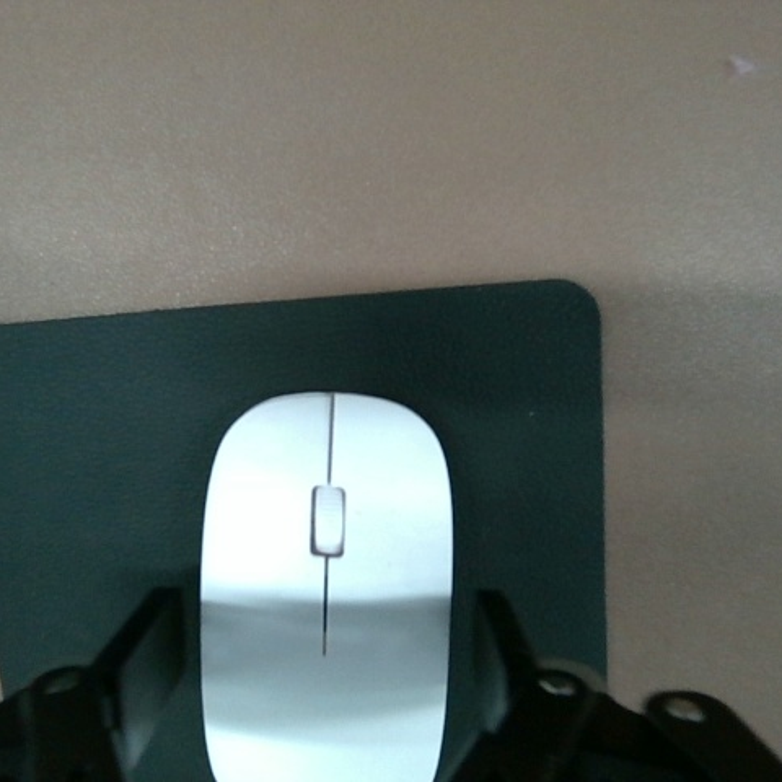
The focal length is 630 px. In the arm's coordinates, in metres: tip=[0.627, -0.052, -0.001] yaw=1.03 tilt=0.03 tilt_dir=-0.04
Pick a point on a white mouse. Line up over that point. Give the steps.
White mouse: at (325, 553)
Spot straight below the gripper: (327, 636)
Error right in the picture ≈ 0.001 m
Error up in the picture ≈ 0.030 m
Picture right, in the arm's axes = (cos(yaw), sin(yaw)) = (cos(1.03), sin(1.03)) = (0.515, 0.857)
Picture up, in the arm's axes = (-sin(yaw), cos(yaw)) = (-0.857, 0.515)
Move = error right * picture right + error up * picture up = 0.001 * (0.515, 0.857) + 0.030 * (-0.857, 0.515) = (-0.025, 0.016) m
Target = tip + move = (0.627, -0.052) + (-0.025, 0.016) = (0.602, -0.036) m
Distance to move = sqrt((-0.025)^2 + 0.016^2) = 0.030 m
Already lined up (within 0.02 m)? 0.030 >= 0.02, so no
